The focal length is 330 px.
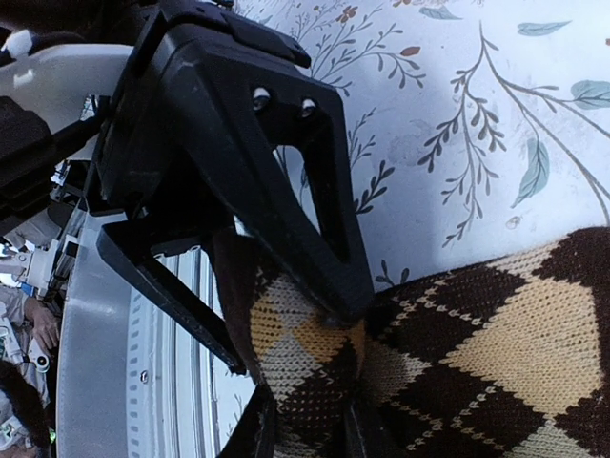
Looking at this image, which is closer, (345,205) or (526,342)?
(526,342)

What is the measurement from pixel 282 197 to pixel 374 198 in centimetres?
6.5

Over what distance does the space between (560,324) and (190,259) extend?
208 millimetres

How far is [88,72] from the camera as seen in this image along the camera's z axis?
0.245ft

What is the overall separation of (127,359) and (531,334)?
281 mm

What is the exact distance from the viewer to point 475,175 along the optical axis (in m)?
0.10

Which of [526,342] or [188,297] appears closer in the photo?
[526,342]

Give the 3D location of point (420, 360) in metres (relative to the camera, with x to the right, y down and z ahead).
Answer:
(0.033, 0.038, 0.084)

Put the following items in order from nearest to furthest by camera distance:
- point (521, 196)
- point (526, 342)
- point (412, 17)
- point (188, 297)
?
1. point (526, 342)
2. point (521, 196)
3. point (188, 297)
4. point (412, 17)

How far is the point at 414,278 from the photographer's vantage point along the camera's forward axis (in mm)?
108

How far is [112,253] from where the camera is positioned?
0.11 m

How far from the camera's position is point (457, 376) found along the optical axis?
76mm

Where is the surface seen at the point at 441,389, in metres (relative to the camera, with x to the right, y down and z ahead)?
(0.038, 0.046, 0.078)

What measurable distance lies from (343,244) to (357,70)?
11.8 centimetres

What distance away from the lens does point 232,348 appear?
0.11m

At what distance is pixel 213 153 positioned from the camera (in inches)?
2.82

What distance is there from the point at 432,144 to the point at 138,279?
0.12 meters

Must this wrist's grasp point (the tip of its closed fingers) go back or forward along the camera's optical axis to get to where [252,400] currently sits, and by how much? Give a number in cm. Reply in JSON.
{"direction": "back", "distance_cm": 2.0}

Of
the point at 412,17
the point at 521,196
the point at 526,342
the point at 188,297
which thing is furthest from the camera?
the point at 412,17

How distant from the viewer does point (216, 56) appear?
0.07m

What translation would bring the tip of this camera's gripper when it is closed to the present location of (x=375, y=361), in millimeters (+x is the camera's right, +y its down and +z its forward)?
(20, -11, 0)

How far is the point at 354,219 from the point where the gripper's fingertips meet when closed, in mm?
56

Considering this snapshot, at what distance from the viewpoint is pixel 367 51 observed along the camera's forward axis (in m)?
0.17

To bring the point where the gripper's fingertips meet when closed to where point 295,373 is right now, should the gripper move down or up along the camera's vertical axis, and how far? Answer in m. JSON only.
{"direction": "up", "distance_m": 0.017}

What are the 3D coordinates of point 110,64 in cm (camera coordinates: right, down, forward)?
(-5.9, -4.9, 7.8)

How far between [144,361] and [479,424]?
22.6 cm

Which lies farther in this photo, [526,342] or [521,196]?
[521,196]
